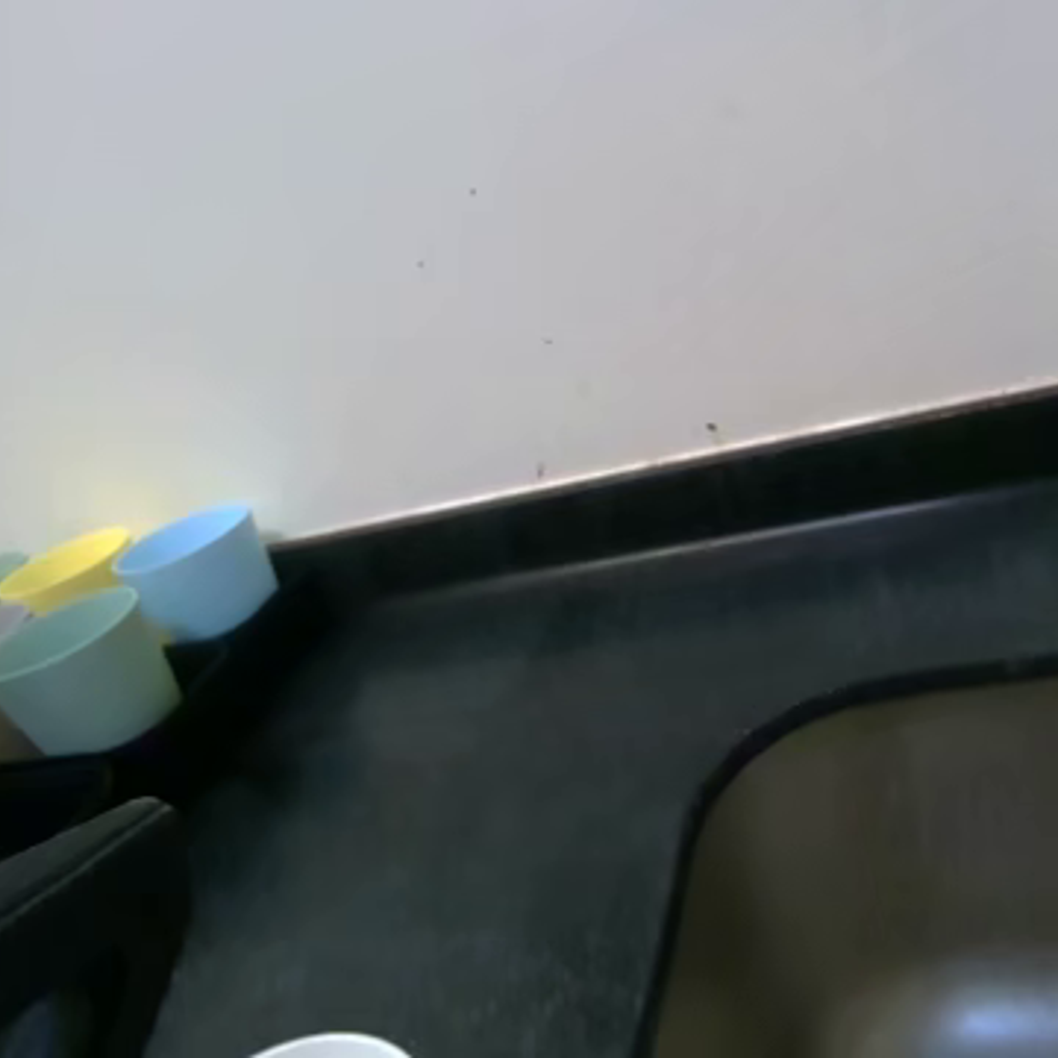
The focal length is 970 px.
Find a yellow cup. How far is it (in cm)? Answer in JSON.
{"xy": [66, 571], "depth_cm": 56.7}
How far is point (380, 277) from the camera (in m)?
0.499
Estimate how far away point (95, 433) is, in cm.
57.5
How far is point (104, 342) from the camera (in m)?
0.545
